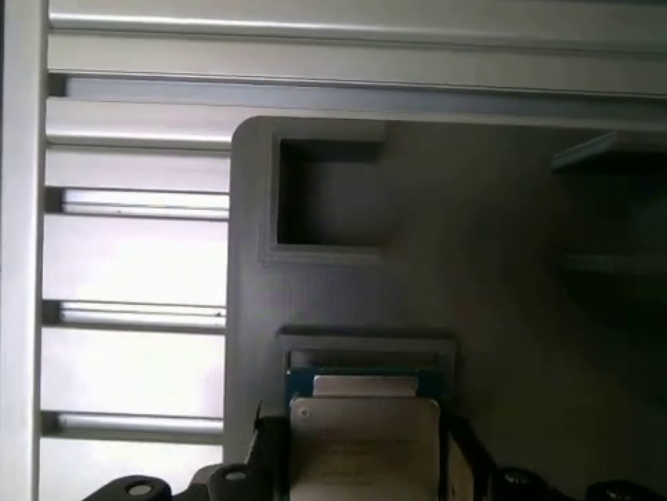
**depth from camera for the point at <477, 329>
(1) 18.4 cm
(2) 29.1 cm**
(1) 18.4 cm

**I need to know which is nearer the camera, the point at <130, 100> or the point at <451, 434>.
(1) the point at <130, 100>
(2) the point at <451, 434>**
(2) the point at <451, 434>

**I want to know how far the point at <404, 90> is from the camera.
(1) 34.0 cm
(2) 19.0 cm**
(2) 19.0 cm

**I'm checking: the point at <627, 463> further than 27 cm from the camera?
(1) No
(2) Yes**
(1) No

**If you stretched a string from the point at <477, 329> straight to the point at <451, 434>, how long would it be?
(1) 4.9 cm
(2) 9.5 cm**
(1) 4.9 cm

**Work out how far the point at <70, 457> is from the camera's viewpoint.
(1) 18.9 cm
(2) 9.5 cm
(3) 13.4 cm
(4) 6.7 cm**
(1) 18.9 cm

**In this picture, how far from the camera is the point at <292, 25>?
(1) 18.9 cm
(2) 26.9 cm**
(1) 18.9 cm

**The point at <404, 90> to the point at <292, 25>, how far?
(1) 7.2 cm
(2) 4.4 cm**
(2) 4.4 cm

